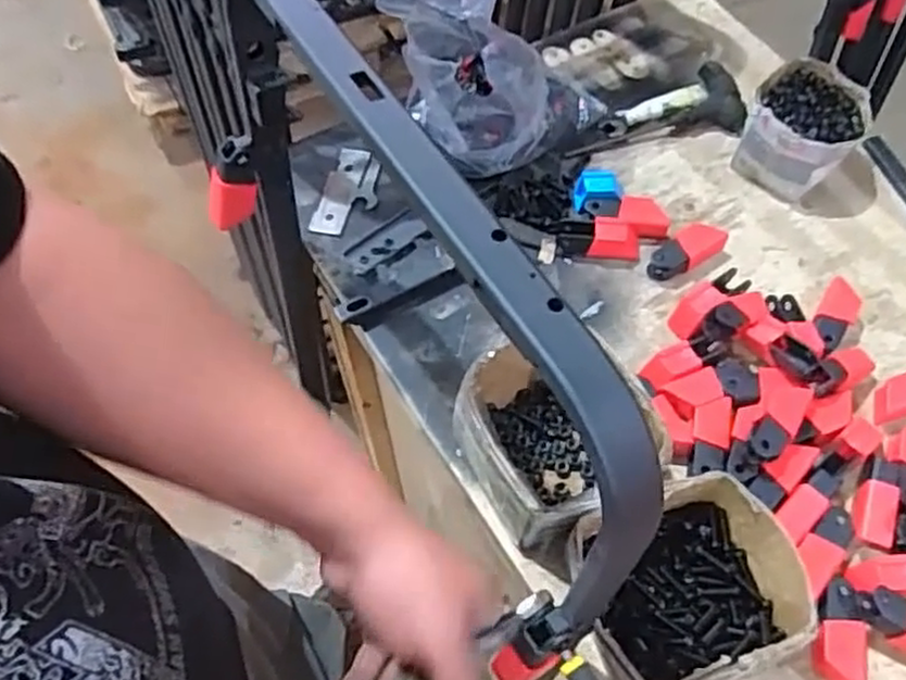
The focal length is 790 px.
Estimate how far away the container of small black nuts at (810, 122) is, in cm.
85.5
